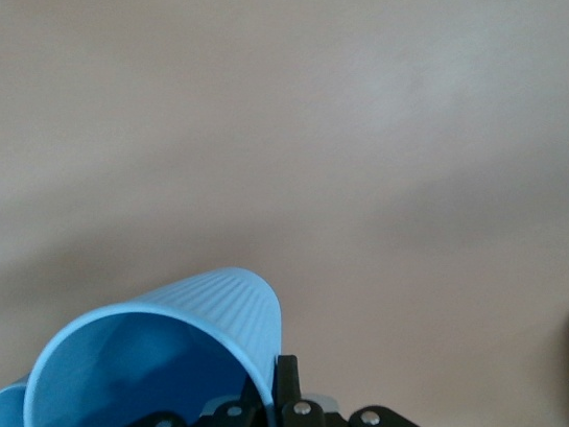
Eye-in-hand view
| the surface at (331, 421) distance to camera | 0.115m. |
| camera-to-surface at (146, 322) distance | 0.191m. |
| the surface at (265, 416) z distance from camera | 0.127m. |
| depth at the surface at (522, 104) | 0.428m. |
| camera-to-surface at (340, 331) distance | 0.471m. |
